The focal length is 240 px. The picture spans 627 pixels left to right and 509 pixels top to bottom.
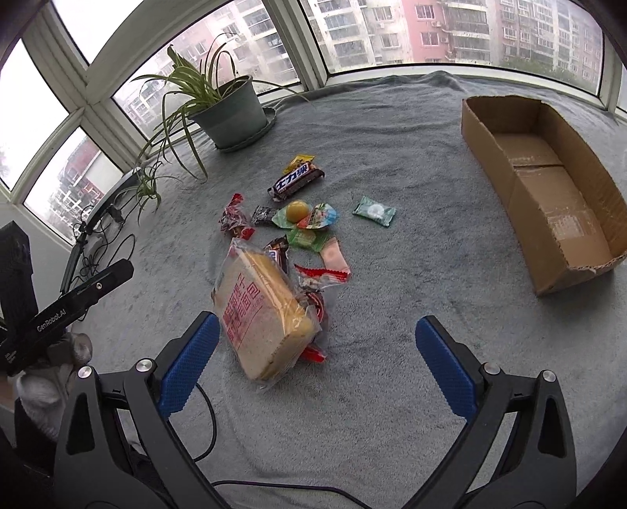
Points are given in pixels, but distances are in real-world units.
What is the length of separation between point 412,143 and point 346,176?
0.114m

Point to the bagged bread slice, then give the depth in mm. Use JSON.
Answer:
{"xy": [262, 313], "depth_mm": 177}

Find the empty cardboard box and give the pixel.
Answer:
[549,195]

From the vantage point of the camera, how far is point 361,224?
264mm

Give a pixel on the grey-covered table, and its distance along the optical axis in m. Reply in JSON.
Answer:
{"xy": [392, 352], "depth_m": 0.186}

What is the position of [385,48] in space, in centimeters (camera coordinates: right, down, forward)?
(15.6, -44.3, 38.3)

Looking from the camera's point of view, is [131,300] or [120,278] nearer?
[120,278]

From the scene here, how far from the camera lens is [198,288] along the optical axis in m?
0.297

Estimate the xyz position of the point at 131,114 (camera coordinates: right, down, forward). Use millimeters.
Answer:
(-663, -481, 586)

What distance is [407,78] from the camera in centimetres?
39.9

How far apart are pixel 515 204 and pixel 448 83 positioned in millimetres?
350

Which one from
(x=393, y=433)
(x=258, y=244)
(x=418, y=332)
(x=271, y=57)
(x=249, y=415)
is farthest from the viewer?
(x=271, y=57)

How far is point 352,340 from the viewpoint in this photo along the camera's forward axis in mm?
203

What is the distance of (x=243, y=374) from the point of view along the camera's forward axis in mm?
216

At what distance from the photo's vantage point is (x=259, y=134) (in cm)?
43.2

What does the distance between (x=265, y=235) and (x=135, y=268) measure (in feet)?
1.019

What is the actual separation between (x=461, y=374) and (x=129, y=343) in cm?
44.4

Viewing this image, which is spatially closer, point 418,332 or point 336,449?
point 418,332

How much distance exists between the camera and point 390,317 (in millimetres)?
203

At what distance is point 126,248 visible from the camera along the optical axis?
17.36 inches
